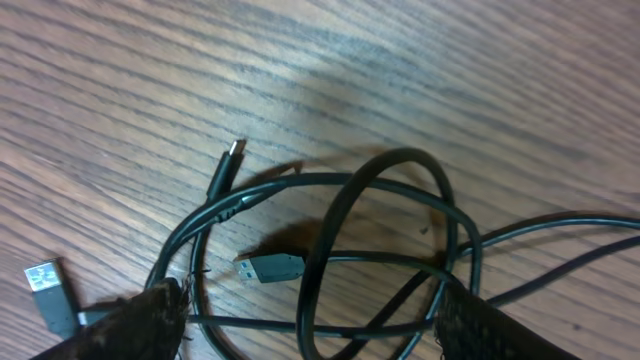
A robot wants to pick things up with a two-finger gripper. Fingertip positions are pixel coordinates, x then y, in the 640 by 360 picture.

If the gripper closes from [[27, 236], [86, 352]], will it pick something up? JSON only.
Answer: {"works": true}

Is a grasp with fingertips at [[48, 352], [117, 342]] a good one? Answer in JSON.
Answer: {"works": false, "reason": "misses"}

